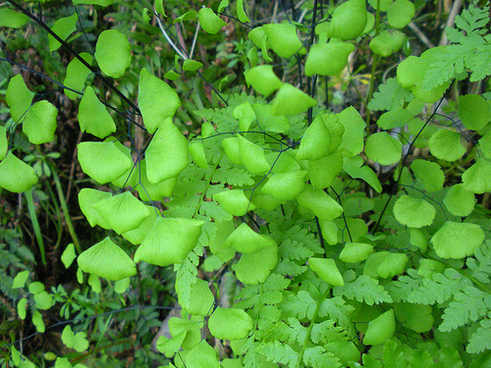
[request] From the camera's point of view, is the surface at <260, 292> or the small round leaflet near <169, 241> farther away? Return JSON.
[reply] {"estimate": "surface at <260, 292>"}
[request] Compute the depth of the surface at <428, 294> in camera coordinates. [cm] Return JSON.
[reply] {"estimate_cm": 12.2}
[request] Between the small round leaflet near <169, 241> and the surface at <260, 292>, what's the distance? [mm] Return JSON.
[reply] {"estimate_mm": 48}
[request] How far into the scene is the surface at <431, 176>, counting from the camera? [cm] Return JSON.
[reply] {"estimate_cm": 14.5}
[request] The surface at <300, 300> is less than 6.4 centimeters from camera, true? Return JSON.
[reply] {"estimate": false}
